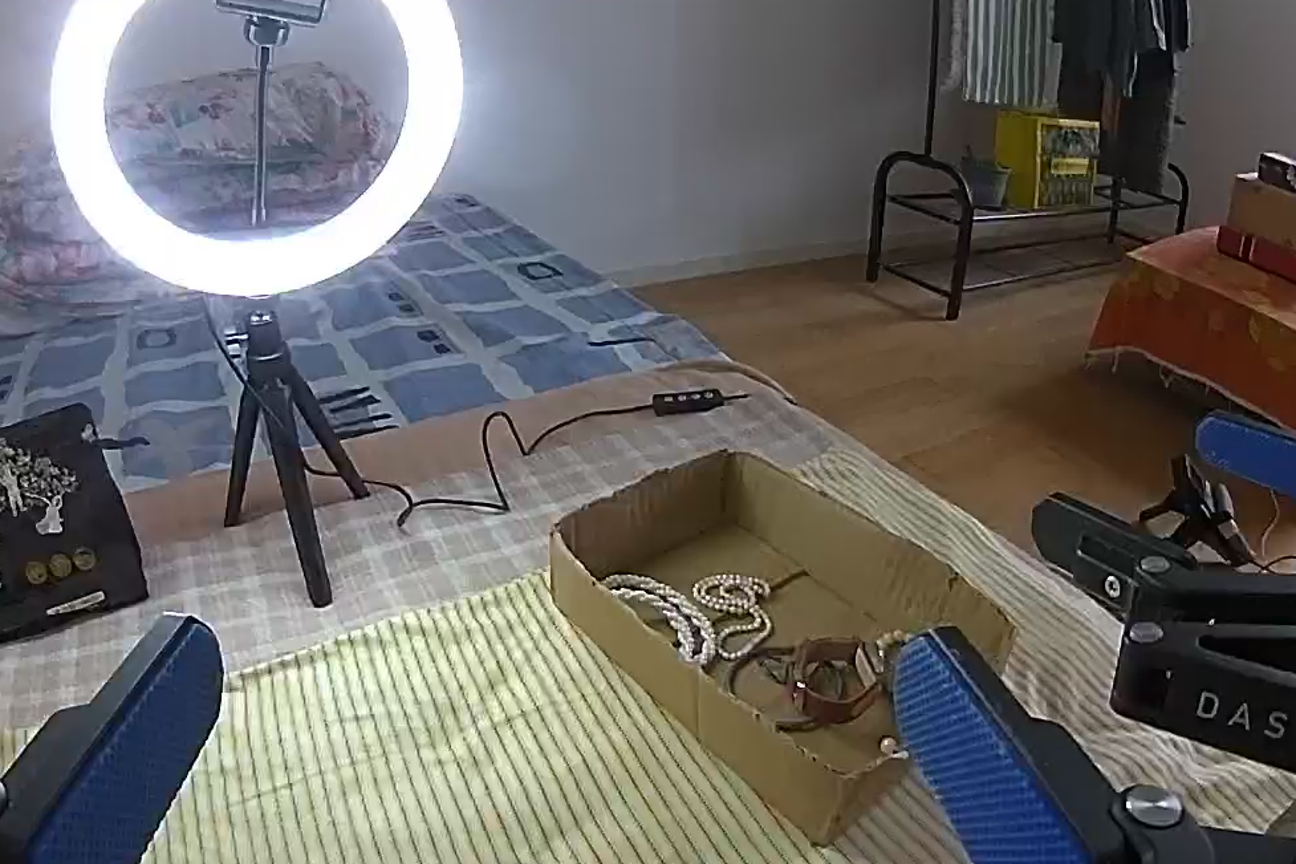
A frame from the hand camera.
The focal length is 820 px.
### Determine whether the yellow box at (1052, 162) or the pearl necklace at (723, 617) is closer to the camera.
That would be the pearl necklace.

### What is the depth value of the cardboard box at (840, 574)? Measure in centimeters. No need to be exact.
That's 52cm.

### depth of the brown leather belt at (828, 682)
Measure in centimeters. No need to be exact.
That's 44cm.

